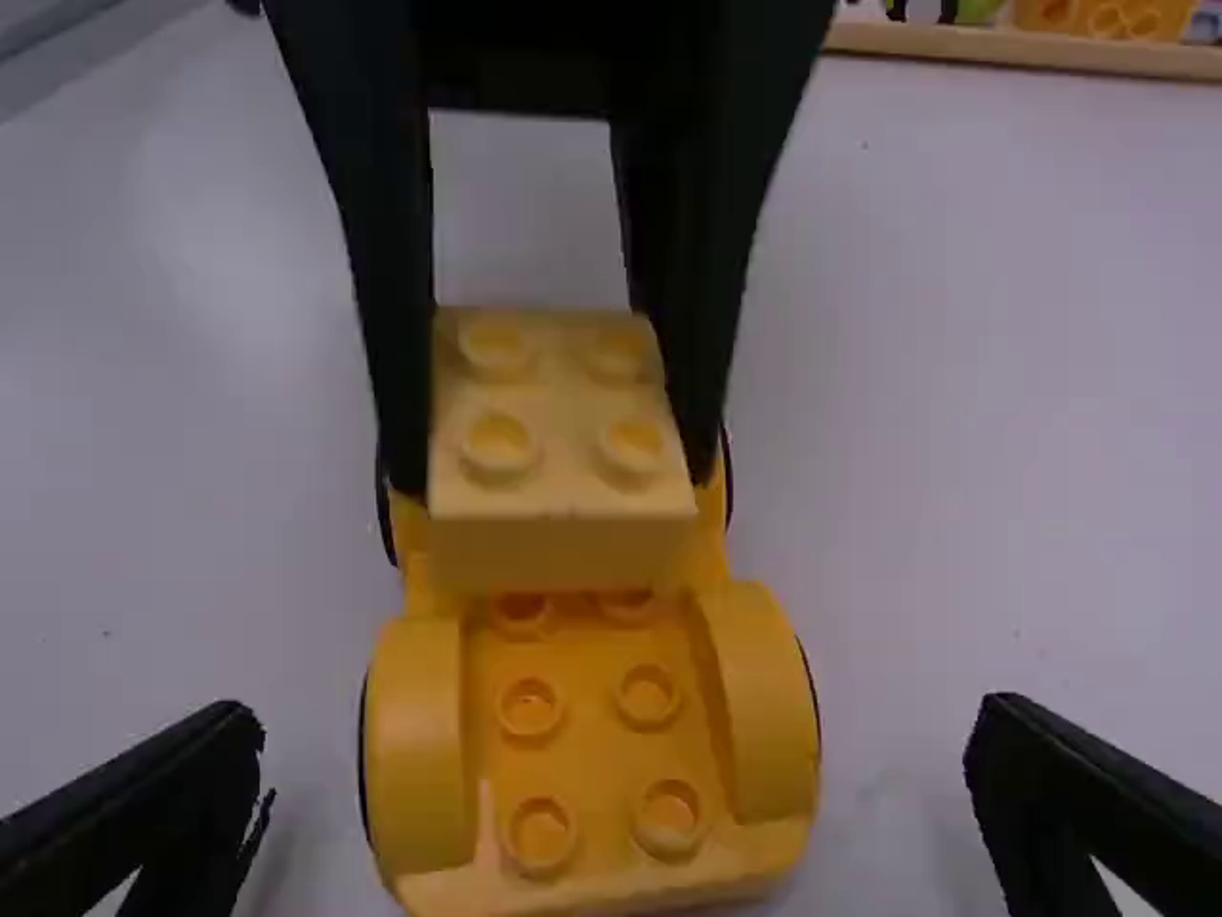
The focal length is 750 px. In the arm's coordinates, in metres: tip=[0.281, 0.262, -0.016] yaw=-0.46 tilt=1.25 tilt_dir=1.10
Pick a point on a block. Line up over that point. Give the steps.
Block: pixel (556, 461)
Where the gripper would land: (617, 754)
Gap right in the picture ≈ -0.009 m
Gap up in the picture ≈ 0.023 m
Picture right, in the arm's axes = (cos(yaw), sin(yaw)) = (cos(-0.46), sin(-0.46)) = (0.896, -0.444)
Picture up, in the arm's axes = (-sin(yaw), cos(yaw)) = (0.444, 0.896)
Move = gap right * picture right + gap up * picture up = -0.009 * (0.896, -0.444) + 0.023 * (0.444, 0.896) = (0.002, 0.025) m
Target = tip + move = (0.281, 0.262) + (0.002, 0.025) = (0.283, 0.287) m
Length of the move = sqrt(0.002^2 + 0.025^2) = 0.025 m
Lined up already (within 0.02 m)? 0.025 >= 0.02, so no
